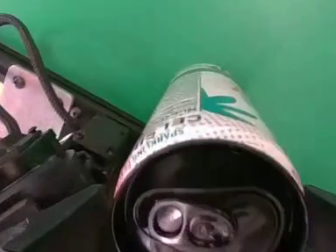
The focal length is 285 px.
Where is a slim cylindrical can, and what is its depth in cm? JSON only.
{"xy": [206, 188], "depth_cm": 8.0}
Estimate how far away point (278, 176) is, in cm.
7.9
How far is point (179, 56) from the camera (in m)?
0.22
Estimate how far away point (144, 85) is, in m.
0.23
